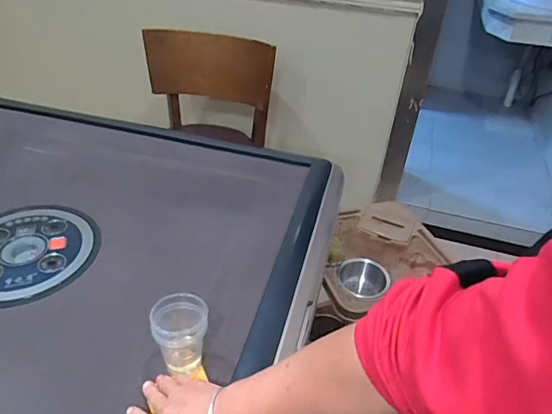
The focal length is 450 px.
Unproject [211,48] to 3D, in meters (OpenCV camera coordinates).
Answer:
(-0.219, -0.541, 1.541)

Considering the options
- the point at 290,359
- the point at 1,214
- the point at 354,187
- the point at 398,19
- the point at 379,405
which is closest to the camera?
the point at 379,405

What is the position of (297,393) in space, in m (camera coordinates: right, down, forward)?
(0.020, 0.170, 0.408)

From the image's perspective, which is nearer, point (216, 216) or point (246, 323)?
point (246, 323)

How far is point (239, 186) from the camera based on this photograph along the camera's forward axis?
0.92m

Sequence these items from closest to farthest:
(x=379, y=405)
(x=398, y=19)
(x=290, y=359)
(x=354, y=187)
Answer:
(x=379, y=405) → (x=290, y=359) → (x=398, y=19) → (x=354, y=187)

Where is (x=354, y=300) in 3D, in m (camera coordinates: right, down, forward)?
(0.191, 0.226, 1.089)

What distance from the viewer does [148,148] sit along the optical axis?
1.01m

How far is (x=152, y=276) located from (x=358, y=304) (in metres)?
0.54

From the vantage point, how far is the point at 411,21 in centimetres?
160.2

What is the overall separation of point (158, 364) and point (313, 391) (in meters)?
0.28

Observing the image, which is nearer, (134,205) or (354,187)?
(134,205)

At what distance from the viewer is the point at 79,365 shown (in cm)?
59.6

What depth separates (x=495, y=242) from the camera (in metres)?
1.97

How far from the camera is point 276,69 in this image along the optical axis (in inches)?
72.52

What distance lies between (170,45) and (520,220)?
5.476 feet

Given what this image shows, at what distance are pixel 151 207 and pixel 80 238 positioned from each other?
136 millimetres

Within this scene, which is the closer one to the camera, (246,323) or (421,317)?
(421,317)

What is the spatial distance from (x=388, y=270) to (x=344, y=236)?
149 millimetres

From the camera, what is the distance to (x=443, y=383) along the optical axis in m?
0.28

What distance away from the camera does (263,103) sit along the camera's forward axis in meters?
1.64

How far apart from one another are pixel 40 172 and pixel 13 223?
163 millimetres

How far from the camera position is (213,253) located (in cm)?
77.8
